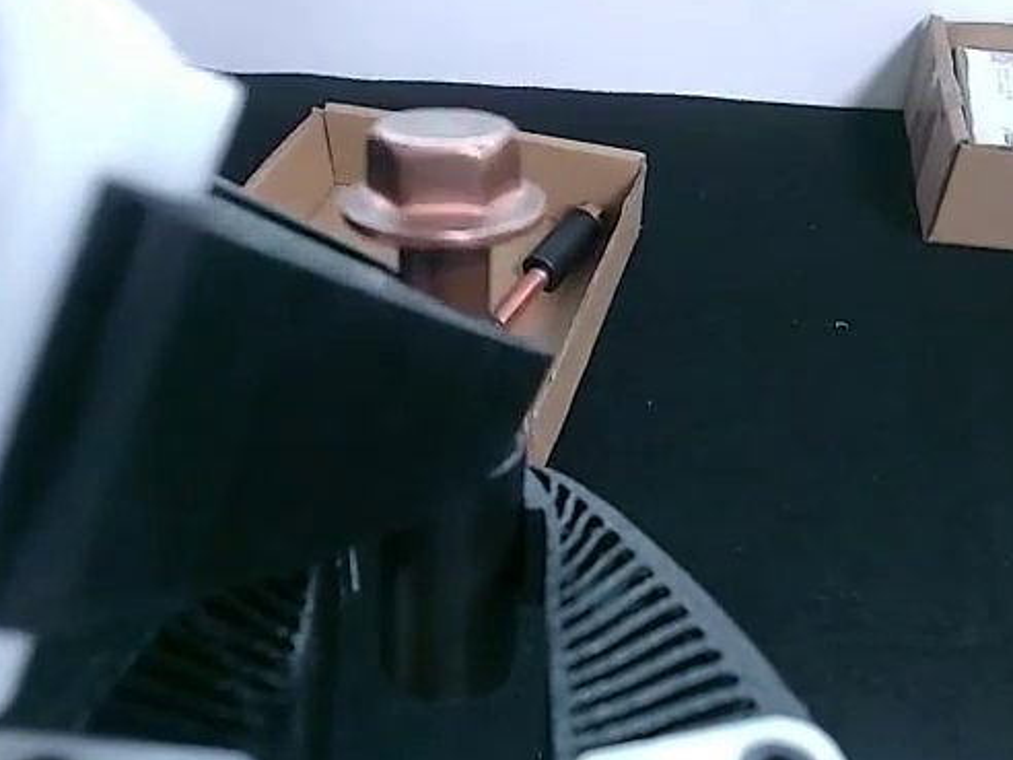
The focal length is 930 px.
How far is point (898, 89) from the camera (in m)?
0.473
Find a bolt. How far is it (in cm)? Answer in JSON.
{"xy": [435, 184], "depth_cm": 9.8}
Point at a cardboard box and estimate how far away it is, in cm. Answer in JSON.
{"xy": [591, 314], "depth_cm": 36.6}
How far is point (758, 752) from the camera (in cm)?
7.9
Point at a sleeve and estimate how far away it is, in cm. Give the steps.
Pixel: (447, 612)
Edge pixels: (379, 571), (524, 571)
Span in pixels = 524 - 379 = 145 px
Real span ≈ 1.9 cm
Depth = focal length × real span / span in pixels = 930 × 1.9 / 145 = 12.2 cm
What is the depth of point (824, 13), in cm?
45.5
